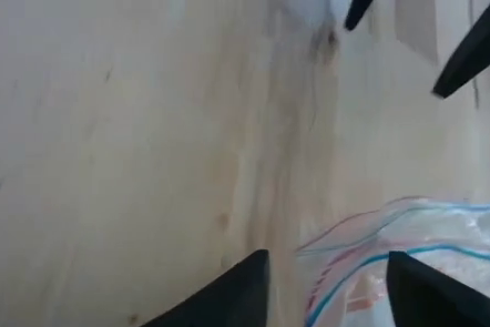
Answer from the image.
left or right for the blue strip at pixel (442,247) right
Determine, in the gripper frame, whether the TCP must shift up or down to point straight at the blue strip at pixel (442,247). down
